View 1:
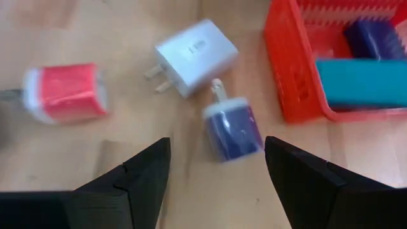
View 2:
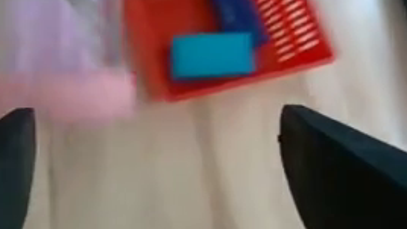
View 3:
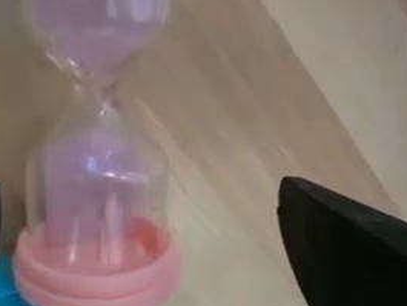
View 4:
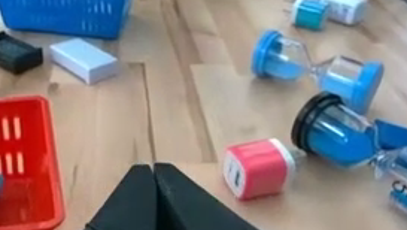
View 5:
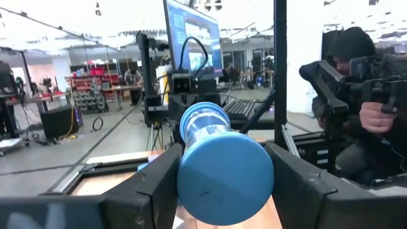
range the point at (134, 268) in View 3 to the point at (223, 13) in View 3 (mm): 76
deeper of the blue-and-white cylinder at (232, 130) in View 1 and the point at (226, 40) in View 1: point at (226, 40) in View 1
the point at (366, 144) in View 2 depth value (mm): 91
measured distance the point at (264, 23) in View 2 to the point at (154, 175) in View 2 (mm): 165
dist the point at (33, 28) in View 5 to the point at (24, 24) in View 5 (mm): 152
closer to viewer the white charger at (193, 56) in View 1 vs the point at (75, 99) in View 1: point at (75, 99) in View 1
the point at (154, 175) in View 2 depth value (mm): 383
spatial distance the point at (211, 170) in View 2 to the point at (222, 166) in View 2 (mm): 10
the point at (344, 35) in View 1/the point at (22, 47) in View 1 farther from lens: point at (344, 35) in View 1
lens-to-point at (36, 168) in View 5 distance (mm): 2757
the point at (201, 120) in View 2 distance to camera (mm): 409
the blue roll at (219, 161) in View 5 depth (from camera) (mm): 87
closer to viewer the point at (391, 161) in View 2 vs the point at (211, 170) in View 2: point at (391, 161) in View 2
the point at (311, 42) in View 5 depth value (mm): 3794
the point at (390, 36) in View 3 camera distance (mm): 162
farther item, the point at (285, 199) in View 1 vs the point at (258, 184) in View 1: point at (258, 184) in View 1
